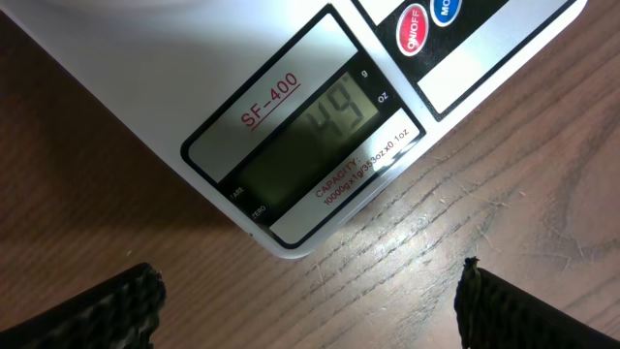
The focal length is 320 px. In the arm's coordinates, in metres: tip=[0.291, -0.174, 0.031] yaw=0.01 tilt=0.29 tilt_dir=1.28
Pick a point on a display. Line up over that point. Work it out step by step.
Display: at (320, 137)
Going straight down, the gripper lands at: (304, 251)
Error right in the image ~ 0.005 m
Error up in the image ~ 0.044 m
Image right, in the arm's axes = (cos(yaw), sin(yaw)) = (cos(0.01), sin(0.01)) = (1.000, 0.010)
Image up, in the arm's axes = (-sin(yaw), cos(yaw)) = (-0.010, 1.000)
Move = error right * image right + error up * image up = 0.005 * (1.000, 0.010) + 0.044 * (-0.010, 1.000) = (0.005, 0.044) m
New position = tip + move = (0.291, -0.174) + (0.005, 0.044) = (0.296, -0.130) m
Length of the move = sqrt(0.005**2 + 0.044**2) = 0.044 m
Lined up to begin with (within 0.02 m)? 0.044 >= 0.02, so no
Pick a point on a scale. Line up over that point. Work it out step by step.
Scale: at (289, 97)
Going straight down, the gripper lands at: (304, 251)
Error right in the image ~ -0.005 m
Error up in the image ~ 0.057 m
Image right, in the arm's axes = (cos(yaw), sin(yaw)) = (cos(0.01), sin(0.01)) = (1.000, 0.010)
Image up, in the arm's axes = (-sin(yaw), cos(yaw)) = (-0.010, 1.000)
Move = error right * image right + error up * image up = -0.005 * (1.000, 0.010) + 0.057 * (-0.010, 1.000) = (-0.006, 0.057) m
New position = tip + move = (0.291, -0.174) + (-0.006, 0.057) = (0.285, -0.117) m
Length of the move = sqrt((-0.006)**2 + 0.057**2) = 0.057 m
Lined up to begin with (within 0.02 m)? 0.057 >= 0.02, so no
